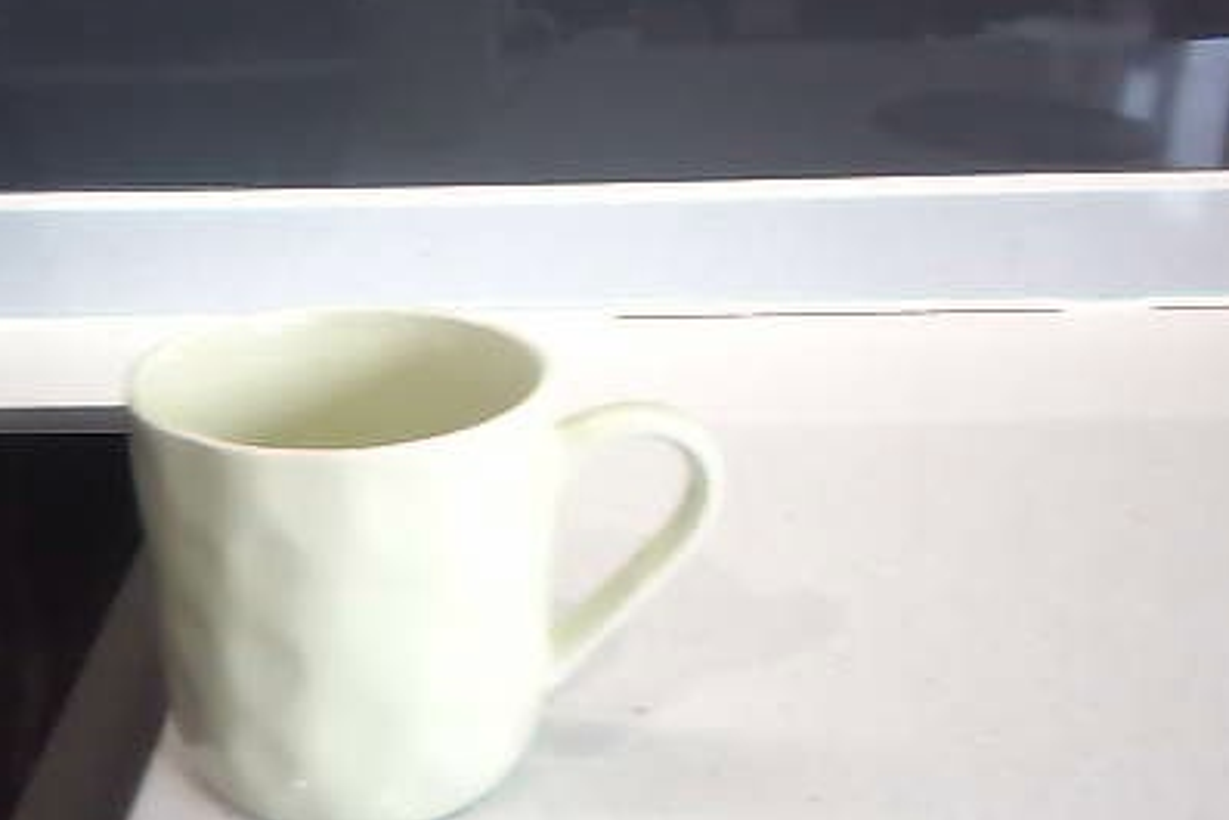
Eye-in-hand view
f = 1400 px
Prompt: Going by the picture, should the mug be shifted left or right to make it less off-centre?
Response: Right

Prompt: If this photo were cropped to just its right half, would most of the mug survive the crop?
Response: No

